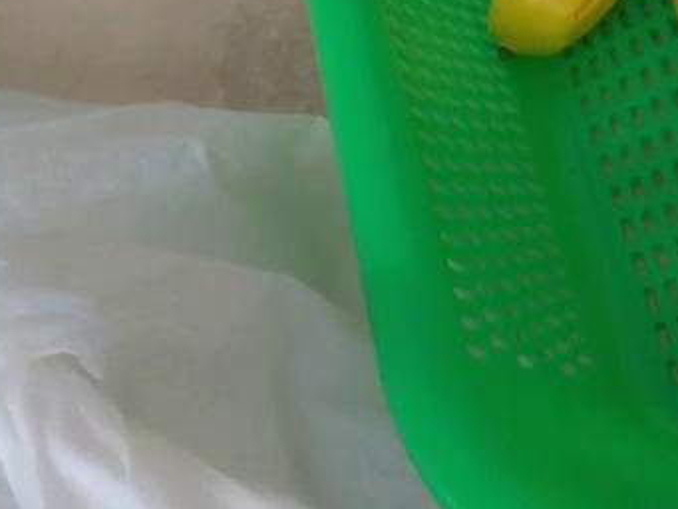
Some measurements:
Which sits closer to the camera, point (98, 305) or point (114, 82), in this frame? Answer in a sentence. Point (98, 305) is the nearer one.
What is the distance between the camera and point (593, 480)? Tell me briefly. Around 16.9 centimeters.
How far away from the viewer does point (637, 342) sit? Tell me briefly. Roughly 23.4 centimeters.
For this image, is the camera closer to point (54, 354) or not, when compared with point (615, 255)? yes
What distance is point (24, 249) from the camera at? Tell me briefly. 18.2 centimeters, roughly.
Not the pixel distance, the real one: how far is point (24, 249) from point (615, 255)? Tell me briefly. Best guess: 17.1 centimeters.
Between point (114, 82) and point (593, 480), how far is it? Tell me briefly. Approximately 32.3 centimeters.
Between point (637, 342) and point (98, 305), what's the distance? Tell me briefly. Roughly 15.5 centimeters.
